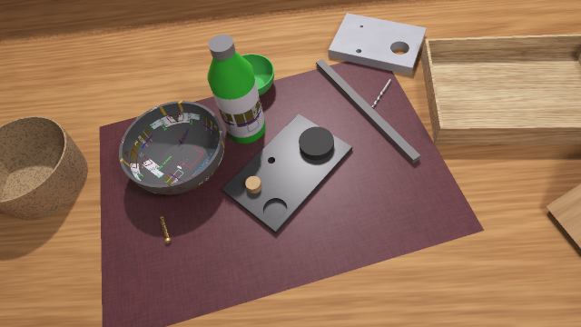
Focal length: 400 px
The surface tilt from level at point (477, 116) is 0°.
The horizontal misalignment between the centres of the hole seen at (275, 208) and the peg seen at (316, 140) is 11.2 cm.
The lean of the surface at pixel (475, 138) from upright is 0°.
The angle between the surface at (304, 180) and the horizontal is 0°.
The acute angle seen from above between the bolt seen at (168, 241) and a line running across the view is 66°.
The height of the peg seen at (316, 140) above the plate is 1.2 cm.
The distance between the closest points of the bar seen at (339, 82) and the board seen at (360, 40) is 1.8 cm.
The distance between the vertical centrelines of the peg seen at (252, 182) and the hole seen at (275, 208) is 4.5 cm.
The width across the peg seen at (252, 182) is 2.0 cm.
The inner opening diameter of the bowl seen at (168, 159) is 13.3 cm.
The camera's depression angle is 58°.
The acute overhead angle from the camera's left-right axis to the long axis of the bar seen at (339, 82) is 57°.
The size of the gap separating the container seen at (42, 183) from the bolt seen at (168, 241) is 13.5 cm.
